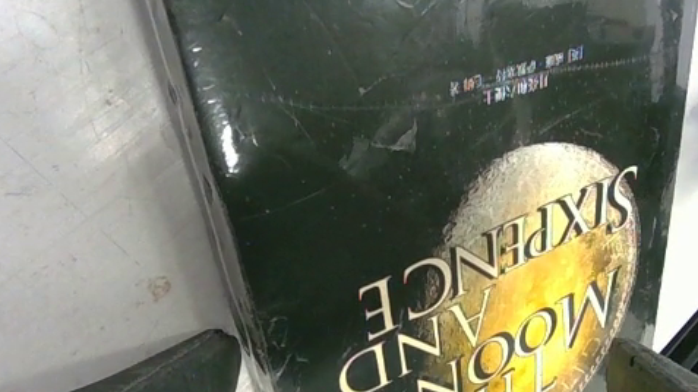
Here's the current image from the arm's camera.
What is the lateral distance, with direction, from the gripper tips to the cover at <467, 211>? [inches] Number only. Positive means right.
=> +0.5
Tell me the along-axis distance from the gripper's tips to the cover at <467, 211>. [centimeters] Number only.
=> 2.9
